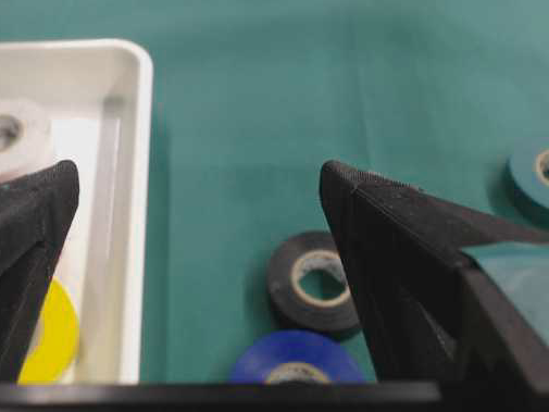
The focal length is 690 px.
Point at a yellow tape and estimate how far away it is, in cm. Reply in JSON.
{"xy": [52, 354], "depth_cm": 38.2}
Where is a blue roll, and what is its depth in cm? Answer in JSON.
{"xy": [289, 356], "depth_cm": 38.4}
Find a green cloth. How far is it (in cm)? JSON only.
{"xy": [366, 32], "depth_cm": 58.5}
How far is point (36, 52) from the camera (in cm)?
52.1
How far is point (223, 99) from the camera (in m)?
0.540
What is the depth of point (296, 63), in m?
0.564
